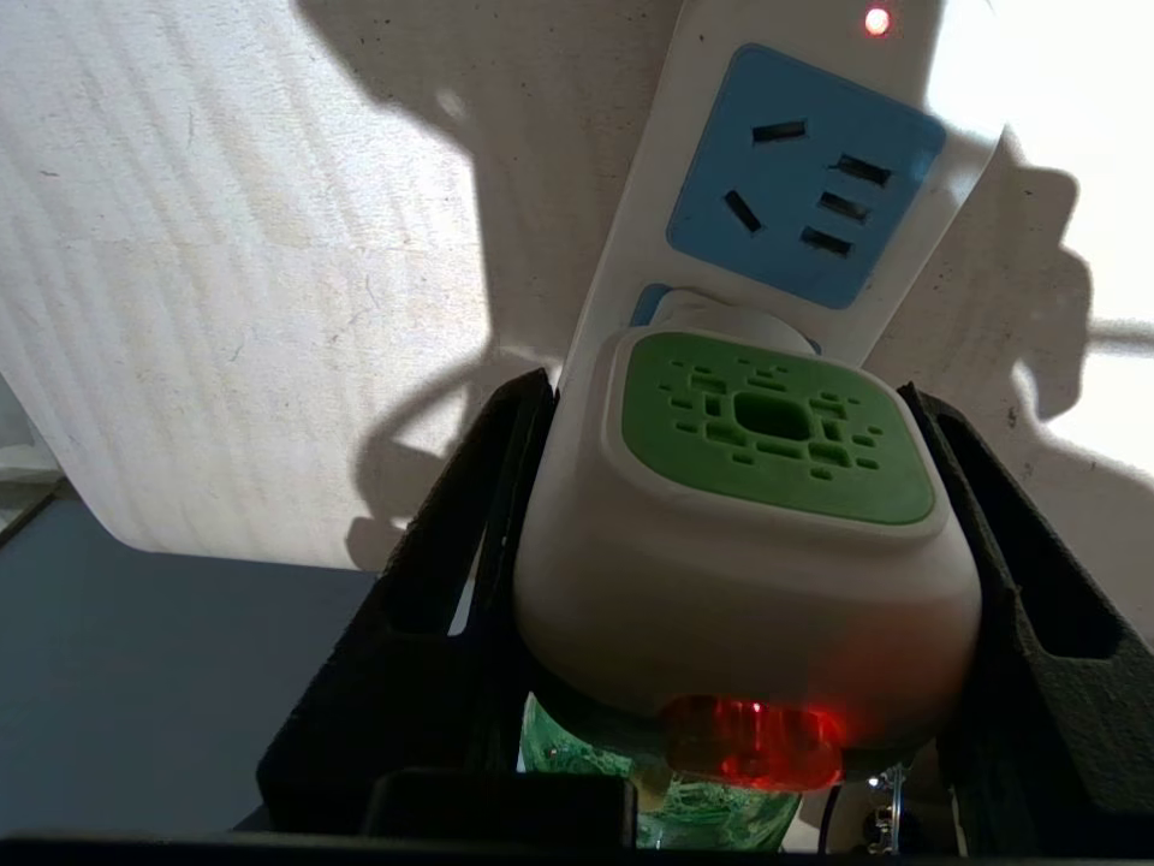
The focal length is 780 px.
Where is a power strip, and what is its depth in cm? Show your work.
Location: (822, 130)
Edges: (638, 149), (933, 246)
Apparent size = sqrt((933 - 638)^2 + (246 - 149)^2) = 311 px
True size: about 5.2 cm
Depth = focal length * true size / apparent size = 780 * 5.2 / 311 = 13.0 cm
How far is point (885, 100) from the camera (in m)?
0.120
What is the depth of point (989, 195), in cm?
14.5
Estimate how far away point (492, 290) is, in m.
0.177
